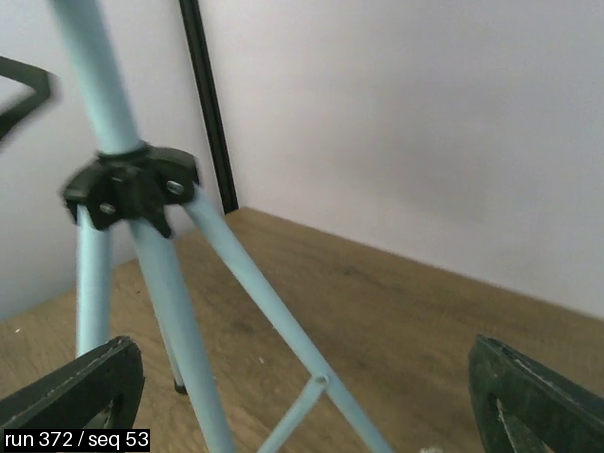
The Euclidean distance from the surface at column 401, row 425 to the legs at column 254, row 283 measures 25.6 cm.
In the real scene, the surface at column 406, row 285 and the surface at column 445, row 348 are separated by 13.2 cm, point to point.
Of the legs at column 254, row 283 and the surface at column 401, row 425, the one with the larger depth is the surface at column 401, row 425.
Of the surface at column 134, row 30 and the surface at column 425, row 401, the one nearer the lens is the surface at column 425, row 401.
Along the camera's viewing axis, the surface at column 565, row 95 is 39.6 cm out.
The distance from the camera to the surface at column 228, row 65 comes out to 75.1 cm.
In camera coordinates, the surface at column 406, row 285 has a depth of 56.1 cm.
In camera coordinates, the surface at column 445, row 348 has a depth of 44.3 cm.
